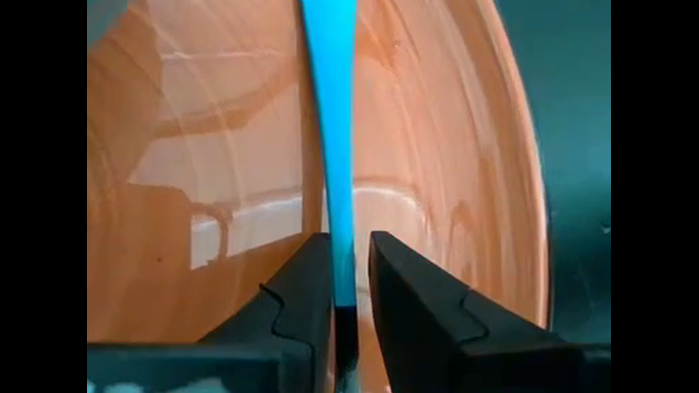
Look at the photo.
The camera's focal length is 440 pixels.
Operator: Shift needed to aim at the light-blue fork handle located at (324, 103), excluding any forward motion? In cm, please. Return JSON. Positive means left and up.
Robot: {"left_cm": 0.6, "up_cm": 3.4}
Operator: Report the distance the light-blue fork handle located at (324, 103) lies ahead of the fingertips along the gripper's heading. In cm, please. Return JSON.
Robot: {"result_cm": 1.1}
